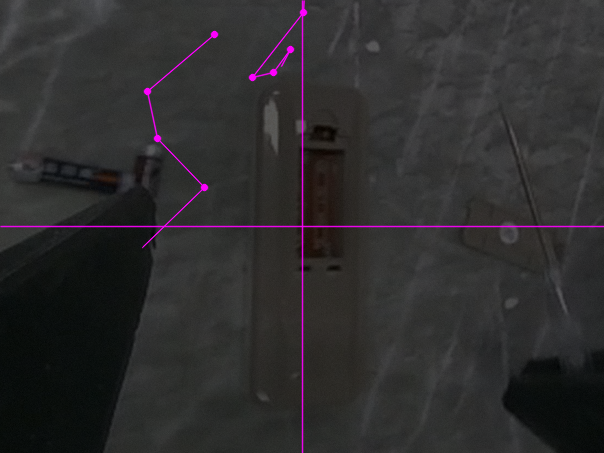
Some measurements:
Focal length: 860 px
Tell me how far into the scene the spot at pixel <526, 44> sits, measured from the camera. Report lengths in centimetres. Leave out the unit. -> 42.9
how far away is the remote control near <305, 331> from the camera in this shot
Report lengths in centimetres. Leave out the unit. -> 35.3
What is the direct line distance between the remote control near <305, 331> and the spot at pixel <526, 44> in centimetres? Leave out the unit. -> 19.2
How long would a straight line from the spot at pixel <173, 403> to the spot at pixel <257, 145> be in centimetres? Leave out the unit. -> 10.7
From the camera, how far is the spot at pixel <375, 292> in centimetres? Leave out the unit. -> 39.0
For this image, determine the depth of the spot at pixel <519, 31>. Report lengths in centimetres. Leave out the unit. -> 42.7
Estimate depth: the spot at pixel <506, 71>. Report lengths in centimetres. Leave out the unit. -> 42.3
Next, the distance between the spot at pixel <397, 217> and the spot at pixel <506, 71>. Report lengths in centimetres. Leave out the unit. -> 9.9
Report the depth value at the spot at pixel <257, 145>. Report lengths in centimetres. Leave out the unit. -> 36.8
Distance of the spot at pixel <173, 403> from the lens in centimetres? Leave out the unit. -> 35.4
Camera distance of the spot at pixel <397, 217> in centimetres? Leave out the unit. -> 39.5
